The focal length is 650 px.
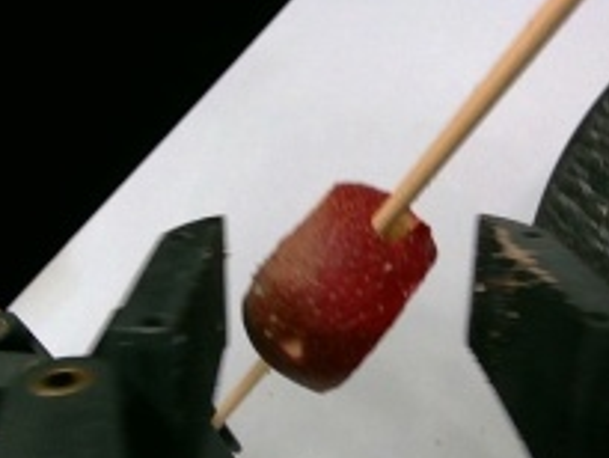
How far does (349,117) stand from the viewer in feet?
1.02

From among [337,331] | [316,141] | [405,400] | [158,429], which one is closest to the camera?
[158,429]

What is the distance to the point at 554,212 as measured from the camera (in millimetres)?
169

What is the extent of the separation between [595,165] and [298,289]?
0.367ft

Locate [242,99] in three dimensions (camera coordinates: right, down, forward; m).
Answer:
(-0.039, -0.082, 0.408)

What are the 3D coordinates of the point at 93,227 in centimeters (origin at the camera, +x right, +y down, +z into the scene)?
(-14.4, -0.1, 44.3)

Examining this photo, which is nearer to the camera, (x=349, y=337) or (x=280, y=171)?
(x=349, y=337)

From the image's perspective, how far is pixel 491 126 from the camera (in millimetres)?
241

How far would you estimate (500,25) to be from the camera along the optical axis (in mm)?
276

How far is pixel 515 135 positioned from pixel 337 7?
0.676ft

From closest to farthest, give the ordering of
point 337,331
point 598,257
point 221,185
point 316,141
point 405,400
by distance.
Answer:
1. point 337,331
2. point 598,257
3. point 405,400
4. point 316,141
5. point 221,185

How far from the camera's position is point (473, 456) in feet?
0.56

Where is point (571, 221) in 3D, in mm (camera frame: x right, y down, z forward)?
(69, -2, 166)

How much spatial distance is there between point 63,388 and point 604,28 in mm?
232

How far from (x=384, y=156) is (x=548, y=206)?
0.363 ft

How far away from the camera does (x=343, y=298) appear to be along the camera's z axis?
95mm

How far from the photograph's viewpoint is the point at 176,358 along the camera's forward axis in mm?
73

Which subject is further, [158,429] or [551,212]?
[551,212]

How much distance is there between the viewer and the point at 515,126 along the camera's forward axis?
9.19 inches

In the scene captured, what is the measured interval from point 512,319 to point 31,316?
1.292ft

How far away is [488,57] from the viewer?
268 millimetres

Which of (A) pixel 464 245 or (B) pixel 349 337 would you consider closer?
(B) pixel 349 337

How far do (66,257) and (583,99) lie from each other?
0.35 meters
